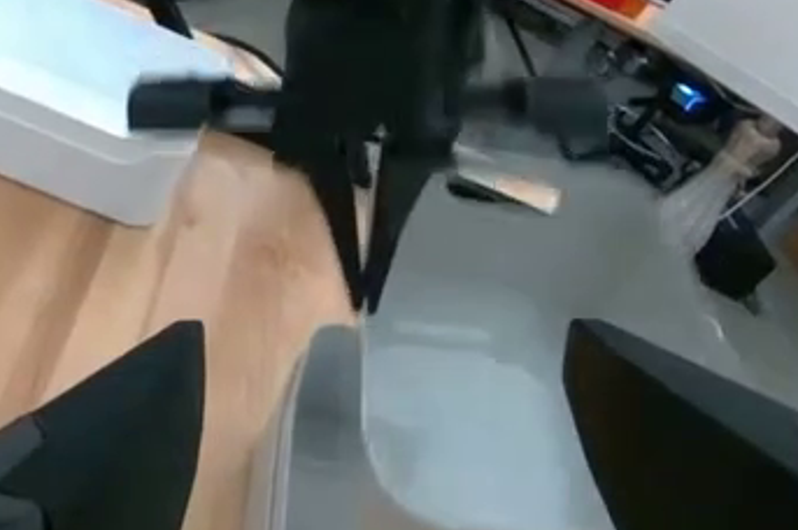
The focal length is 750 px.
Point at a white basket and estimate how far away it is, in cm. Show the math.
Position in the image: (43, 54)
Endpoints: (24, 183), (101, 1)
Apparent size = √((101 − 24)² + (183 − 1)²) = 198 px
Actual size ≈ 15.2 cm
Distance = focal length × actual size ÷ apparent size = 750 × 15.2 ÷ 198 = 57.6 cm
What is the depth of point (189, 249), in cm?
58.3
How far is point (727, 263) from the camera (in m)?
2.983
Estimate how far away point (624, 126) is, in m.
3.485
